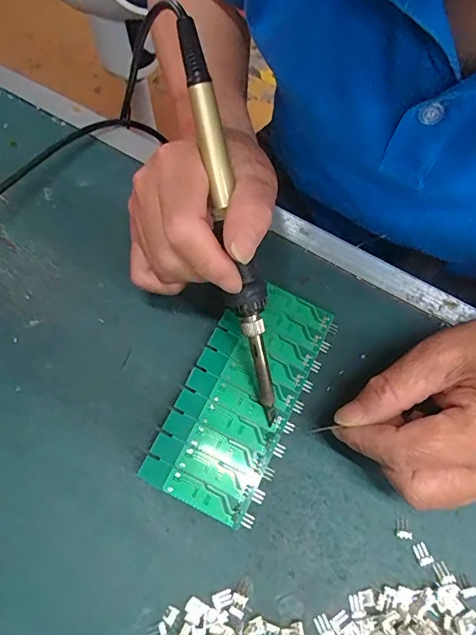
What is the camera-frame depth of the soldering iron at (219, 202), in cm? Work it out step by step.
Edges: (193, 23), (271, 424)
True size across the view ~ 21.6 cm
Apparent size = sqrt((271 - 193)**2 + (424 - 23)**2) = 409 px
Focal length ~ 460 px
Depth = focal length * true size / apparent size = 460 * 21.6 / 409 = 24.3 cm
